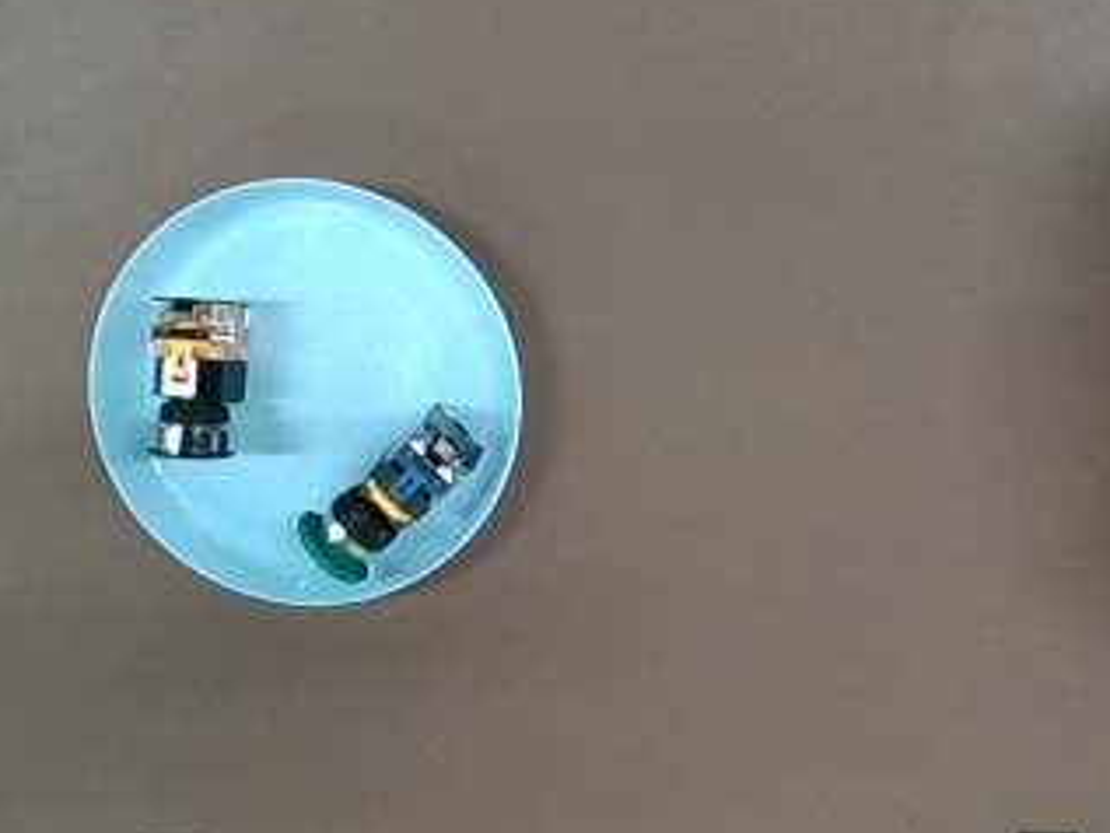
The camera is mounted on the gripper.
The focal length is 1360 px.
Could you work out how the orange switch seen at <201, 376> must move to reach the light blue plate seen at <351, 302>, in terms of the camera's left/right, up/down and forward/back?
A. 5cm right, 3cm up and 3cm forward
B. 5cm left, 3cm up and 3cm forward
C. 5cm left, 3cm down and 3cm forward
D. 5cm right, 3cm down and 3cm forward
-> A
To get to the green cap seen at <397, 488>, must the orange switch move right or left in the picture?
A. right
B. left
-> A
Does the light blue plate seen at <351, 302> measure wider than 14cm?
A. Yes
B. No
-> A
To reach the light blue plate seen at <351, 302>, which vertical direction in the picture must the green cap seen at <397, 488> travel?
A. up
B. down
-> A
